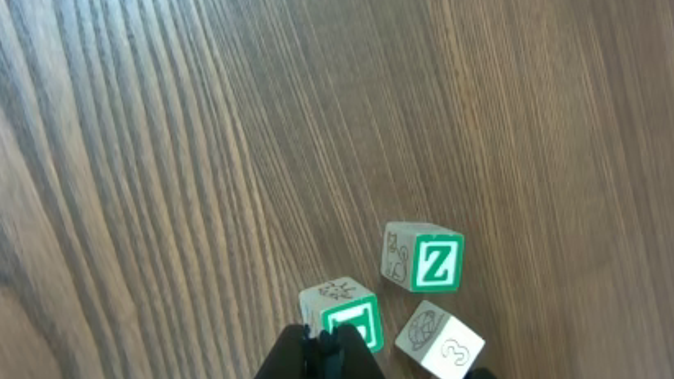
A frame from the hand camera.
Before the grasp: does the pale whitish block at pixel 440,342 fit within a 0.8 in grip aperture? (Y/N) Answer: N.
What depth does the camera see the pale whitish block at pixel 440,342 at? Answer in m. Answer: 0.27 m.
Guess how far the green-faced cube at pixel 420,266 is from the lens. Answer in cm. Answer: 26 cm.
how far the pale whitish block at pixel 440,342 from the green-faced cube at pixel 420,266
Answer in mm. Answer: 44 mm.
